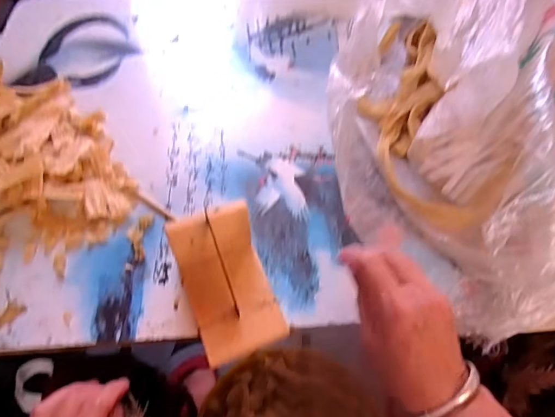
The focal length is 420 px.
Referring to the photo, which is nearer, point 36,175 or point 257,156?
point 36,175

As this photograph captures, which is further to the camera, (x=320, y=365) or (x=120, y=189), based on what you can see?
(x=320, y=365)

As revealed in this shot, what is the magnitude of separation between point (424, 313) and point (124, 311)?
0.262 m

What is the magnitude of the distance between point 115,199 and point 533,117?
1.341 ft

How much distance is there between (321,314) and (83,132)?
0.350 m

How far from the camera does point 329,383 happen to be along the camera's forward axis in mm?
564

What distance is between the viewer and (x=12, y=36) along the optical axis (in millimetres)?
604

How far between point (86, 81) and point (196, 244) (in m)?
0.327

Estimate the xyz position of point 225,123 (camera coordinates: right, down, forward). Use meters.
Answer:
(-0.065, -0.106, 0.527)

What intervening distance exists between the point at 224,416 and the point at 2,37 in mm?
608

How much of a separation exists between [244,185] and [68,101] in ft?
0.857

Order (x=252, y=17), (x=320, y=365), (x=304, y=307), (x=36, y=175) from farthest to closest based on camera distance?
1. (x=252, y=17)
2. (x=320, y=365)
3. (x=36, y=175)
4. (x=304, y=307)

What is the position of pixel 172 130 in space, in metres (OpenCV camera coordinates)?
(-0.130, -0.096, 0.521)

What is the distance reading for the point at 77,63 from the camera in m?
0.582

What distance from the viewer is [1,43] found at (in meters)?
0.593

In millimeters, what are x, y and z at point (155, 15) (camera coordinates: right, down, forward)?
(-187, -297, 650)

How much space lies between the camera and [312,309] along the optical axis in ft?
1.280

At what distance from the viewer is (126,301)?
1.285 feet

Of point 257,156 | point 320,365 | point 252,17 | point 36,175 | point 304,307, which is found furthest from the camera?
point 252,17

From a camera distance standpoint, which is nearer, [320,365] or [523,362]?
[523,362]

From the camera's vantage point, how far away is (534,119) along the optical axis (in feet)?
1.172

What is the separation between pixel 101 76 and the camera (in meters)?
0.573

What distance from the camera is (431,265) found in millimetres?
424
